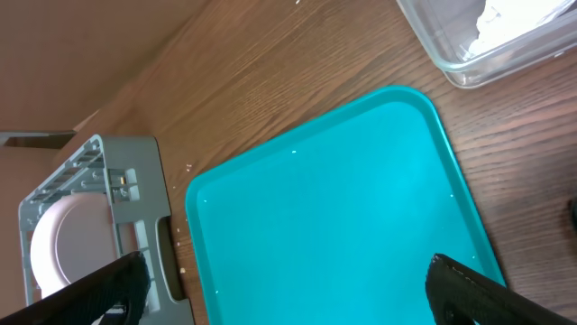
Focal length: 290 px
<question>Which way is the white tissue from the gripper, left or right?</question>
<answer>right</answer>
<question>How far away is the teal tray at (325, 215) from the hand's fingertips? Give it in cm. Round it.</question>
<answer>28</answer>
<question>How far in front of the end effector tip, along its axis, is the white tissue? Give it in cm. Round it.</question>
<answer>20</answer>
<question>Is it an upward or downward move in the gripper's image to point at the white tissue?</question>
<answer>up</answer>
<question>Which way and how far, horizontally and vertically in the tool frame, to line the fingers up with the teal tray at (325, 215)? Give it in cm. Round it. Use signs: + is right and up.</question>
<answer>[5, -15]</answer>
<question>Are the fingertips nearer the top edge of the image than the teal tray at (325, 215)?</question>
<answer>no</answer>
